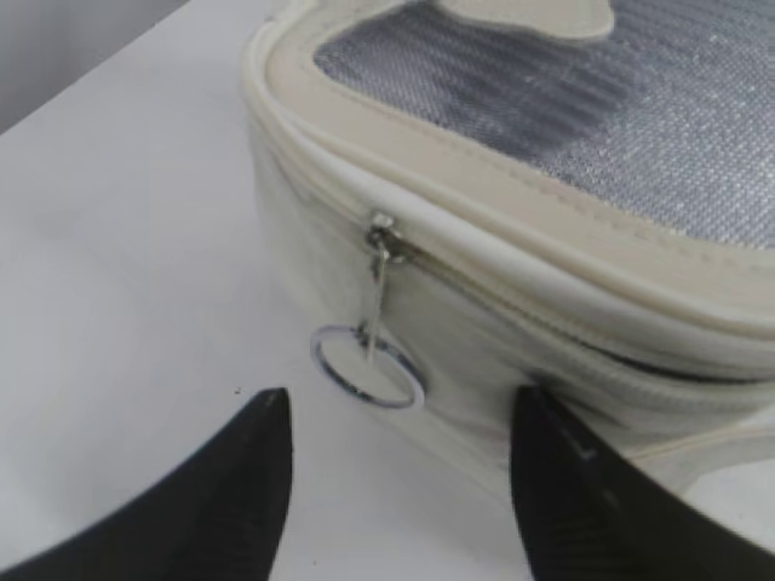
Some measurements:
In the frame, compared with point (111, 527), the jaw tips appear higher.
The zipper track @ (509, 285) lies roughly 4.3 cm from the fingertips.
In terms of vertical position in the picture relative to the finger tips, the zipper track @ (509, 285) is further up.
